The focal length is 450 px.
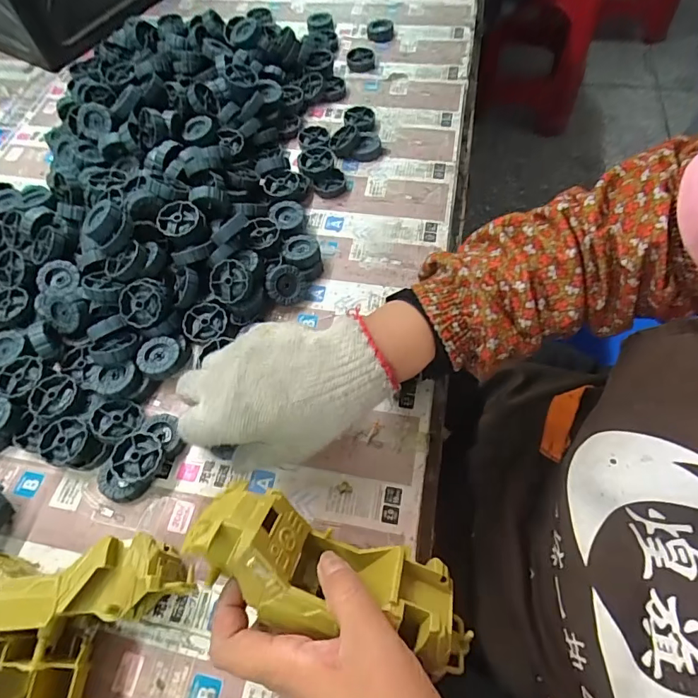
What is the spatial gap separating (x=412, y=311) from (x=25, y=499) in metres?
0.346

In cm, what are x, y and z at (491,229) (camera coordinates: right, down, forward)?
(10.3, -8.6, 32.4)

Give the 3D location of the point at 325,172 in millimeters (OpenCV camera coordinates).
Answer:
(-27, -198, 504)

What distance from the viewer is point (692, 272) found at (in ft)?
0.911

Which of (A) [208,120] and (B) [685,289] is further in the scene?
(A) [208,120]

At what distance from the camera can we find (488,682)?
348 millimetres

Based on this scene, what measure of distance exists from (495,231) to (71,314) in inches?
14.79

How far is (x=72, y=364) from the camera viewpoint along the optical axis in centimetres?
42.0

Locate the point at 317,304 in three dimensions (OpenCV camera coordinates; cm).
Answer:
(-3.1, -4.4, 44.7)

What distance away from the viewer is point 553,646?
0.312 m

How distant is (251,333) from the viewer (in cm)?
33.5

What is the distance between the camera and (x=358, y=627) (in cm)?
22.6

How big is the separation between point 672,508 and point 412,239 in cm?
33.1

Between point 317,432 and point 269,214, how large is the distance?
0.863 feet

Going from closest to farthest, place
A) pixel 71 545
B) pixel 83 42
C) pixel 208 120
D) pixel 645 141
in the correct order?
pixel 71 545 < pixel 208 120 < pixel 83 42 < pixel 645 141

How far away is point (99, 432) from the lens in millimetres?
369

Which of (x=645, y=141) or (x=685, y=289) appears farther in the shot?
(x=645, y=141)

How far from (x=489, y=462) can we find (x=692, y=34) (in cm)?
220.7

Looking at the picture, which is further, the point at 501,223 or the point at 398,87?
the point at 398,87

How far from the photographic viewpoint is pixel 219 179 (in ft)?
1.503

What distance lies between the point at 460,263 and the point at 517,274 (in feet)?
0.127

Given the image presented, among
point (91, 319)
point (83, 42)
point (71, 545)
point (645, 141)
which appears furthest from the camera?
point (645, 141)

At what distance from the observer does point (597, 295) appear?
0.315 m
